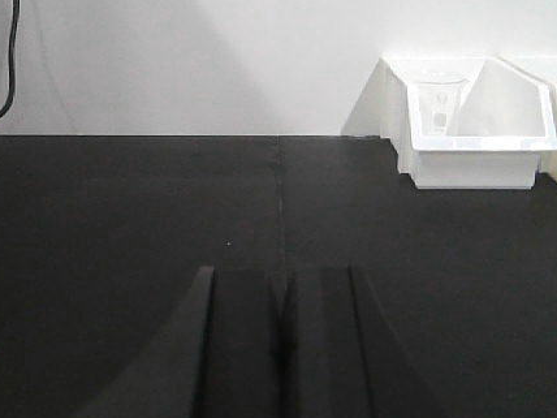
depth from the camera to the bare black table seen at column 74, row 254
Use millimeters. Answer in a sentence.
The bare black table seen at column 74, row 254 has a depth from the camera of 564 millimeters.
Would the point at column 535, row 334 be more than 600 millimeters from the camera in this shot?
no
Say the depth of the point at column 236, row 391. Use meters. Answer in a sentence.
Relative to the camera, the point at column 236, row 391 sits at a depth of 0.087 meters.
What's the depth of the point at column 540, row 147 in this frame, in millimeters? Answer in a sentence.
The estimated depth of the point at column 540, row 147 from the camera is 670 millimeters.
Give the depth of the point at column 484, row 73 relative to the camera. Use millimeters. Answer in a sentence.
The estimated depth of the point at column 484, row 73 from the camera is 844 millimeters.
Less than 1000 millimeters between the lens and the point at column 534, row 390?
yes
